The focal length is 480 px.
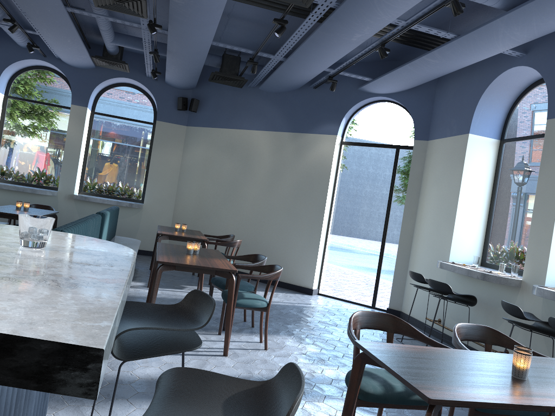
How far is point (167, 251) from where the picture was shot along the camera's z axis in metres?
4.79

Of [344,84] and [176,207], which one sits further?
[176,207]

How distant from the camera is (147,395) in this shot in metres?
3.17

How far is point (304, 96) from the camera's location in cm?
831

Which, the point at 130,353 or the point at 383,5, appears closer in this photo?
the point at 130,353

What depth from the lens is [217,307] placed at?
5983 mm

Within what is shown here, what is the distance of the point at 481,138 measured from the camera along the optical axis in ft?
20.6

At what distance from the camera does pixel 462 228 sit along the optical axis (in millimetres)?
6264

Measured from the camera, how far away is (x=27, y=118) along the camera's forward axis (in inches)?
370

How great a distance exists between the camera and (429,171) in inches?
276

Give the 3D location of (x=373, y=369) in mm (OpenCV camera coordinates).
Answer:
(581, 975, 2905)

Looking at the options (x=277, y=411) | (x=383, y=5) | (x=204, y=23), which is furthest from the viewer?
(x=204, y=23)

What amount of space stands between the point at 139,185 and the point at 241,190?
2463 mm

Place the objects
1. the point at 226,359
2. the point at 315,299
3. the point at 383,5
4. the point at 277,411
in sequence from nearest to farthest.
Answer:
the point at 277,411 < the point at 226,359 < the point at 383,5 < the point at 315,299

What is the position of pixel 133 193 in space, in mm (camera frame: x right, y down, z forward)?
(-2985, -297, 9932)

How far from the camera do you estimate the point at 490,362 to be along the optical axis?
7.85 ft

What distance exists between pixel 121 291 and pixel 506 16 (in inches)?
182

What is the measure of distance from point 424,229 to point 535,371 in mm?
4666

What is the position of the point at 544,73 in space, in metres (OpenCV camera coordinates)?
(2.84, -1.43, 5.10)

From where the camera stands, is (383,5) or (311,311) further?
(311,311)

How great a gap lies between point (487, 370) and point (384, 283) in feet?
17.7

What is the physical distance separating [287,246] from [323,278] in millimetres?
821

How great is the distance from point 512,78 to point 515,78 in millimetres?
31
